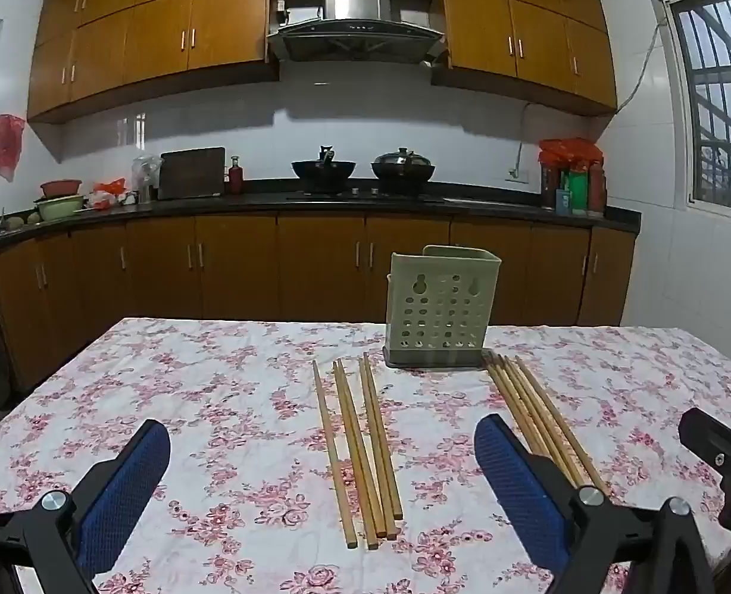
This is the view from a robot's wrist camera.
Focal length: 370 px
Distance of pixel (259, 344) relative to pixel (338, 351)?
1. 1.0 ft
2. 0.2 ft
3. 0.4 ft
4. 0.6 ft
3
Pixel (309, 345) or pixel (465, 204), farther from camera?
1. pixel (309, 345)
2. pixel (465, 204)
2
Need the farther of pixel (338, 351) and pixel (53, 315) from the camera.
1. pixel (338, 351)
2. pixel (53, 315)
2
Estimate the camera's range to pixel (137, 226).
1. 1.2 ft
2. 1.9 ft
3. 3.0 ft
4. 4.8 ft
4
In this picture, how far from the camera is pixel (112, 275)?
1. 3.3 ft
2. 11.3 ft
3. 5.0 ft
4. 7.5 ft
3
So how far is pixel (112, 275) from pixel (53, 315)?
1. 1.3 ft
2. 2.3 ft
1
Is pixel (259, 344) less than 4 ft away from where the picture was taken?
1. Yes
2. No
1
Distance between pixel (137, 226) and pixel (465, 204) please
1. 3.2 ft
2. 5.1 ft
2
